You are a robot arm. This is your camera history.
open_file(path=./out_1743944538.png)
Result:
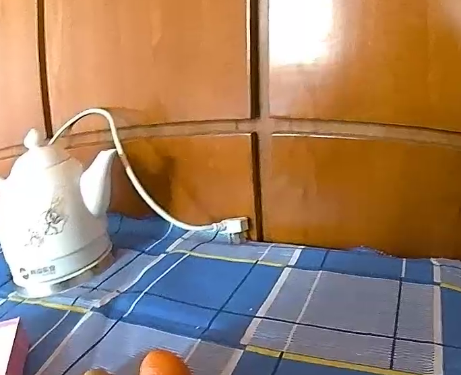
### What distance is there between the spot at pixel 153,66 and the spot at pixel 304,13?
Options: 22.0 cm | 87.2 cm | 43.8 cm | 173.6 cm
22.0 cm

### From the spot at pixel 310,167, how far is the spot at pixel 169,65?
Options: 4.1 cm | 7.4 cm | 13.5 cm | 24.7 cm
24.7 cm

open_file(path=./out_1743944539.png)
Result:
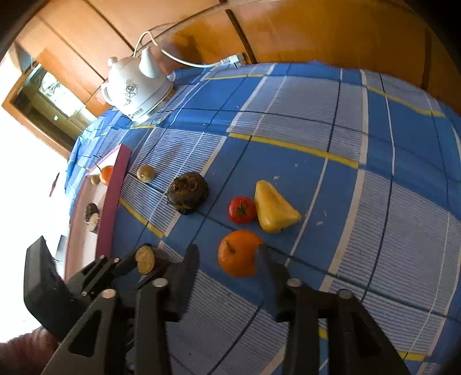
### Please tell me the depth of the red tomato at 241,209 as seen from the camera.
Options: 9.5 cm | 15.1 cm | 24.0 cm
15.1 cm

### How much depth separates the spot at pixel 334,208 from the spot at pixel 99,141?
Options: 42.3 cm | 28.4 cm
42.3 cm

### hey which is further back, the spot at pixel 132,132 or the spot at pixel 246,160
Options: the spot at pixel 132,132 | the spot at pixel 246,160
the spot at pixel 132,132

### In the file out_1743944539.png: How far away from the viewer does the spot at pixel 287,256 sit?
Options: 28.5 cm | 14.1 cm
14.1 cm

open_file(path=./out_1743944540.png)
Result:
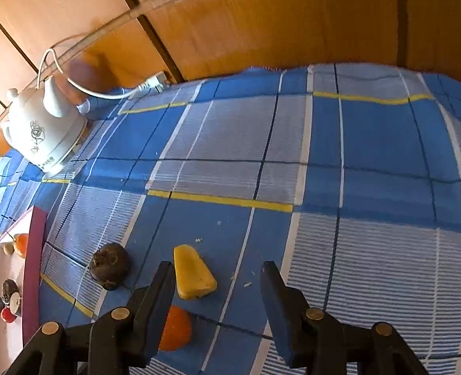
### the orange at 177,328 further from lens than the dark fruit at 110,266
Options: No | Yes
No

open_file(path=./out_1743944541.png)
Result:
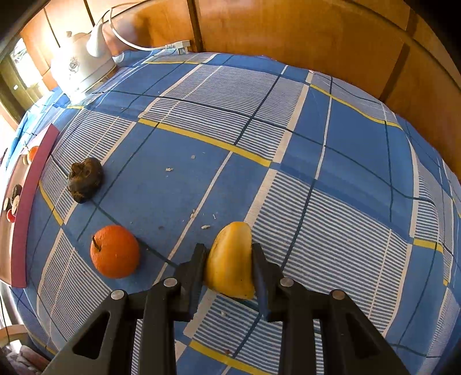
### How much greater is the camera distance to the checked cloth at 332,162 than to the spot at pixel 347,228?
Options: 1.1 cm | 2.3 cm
2.3 cm

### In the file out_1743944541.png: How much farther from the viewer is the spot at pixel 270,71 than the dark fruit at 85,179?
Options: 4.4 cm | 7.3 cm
7.3 cm

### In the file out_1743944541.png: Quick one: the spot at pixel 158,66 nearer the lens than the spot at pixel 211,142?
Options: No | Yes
No

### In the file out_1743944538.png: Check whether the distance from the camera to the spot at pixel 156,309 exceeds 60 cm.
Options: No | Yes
No

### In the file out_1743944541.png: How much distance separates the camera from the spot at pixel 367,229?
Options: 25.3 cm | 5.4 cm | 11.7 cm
11.7 cm

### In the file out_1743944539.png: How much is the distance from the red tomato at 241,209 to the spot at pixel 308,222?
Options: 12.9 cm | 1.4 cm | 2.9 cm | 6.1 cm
6.1 cm

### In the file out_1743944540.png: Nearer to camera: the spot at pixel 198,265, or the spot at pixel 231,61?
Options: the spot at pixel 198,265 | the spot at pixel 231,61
the spot at pixel 198,265

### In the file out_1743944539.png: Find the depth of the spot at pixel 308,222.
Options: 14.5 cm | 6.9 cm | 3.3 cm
14.5 cm

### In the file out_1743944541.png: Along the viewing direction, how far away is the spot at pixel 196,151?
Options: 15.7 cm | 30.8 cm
15.7 cm

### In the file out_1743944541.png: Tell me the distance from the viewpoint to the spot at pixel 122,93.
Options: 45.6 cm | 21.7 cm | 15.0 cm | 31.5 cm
21.7 cm

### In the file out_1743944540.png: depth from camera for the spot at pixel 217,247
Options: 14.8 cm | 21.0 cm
21.0 cm

